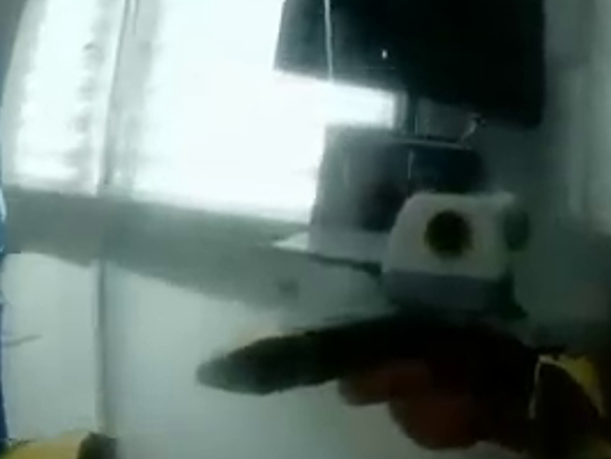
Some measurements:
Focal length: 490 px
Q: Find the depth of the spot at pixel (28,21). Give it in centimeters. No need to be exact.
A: 180
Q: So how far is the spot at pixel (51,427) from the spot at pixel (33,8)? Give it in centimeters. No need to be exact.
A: 214
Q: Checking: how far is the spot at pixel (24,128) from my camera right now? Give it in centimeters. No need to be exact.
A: 177
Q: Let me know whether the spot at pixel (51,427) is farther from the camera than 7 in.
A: yes
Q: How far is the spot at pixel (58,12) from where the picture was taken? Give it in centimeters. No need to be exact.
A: 173
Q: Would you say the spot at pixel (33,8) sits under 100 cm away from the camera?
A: no
